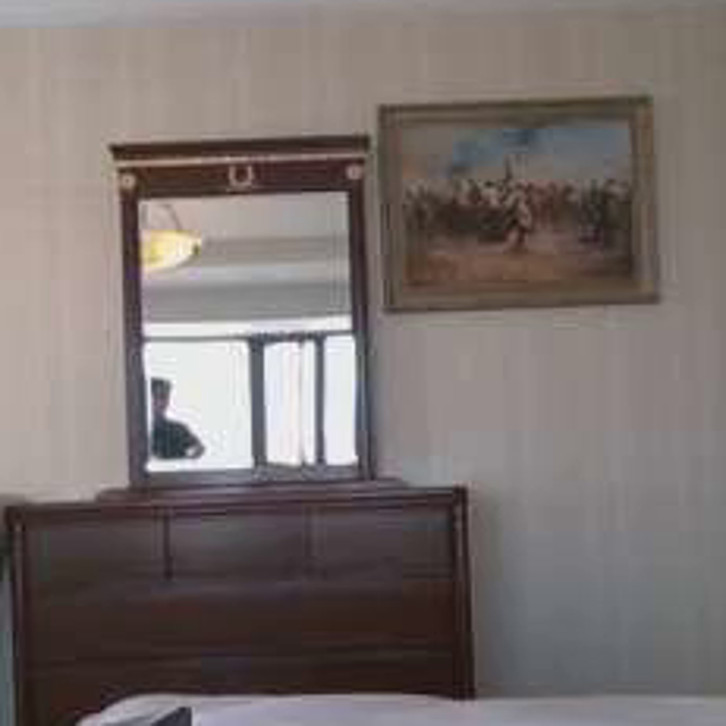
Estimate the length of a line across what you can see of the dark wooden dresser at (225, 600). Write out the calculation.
True span ≈ 112.7 cm
Edges: (14, 619), (468, 579)
Span in the image = √((468 − 14)² + (619 − 579)²) = 456 px
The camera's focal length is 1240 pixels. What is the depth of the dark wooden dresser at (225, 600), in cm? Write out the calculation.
Depth = focal length × true span / span in the image = 1240 × 112.7 / 456 = 306.5 cm
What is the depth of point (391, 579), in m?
3.087
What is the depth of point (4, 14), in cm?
355.0
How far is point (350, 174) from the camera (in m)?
3.522
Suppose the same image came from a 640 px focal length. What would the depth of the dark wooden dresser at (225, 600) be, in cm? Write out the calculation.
Depth = focal length × true span / span in the image = 640 × 112.7 / 456 = 158.2 cm
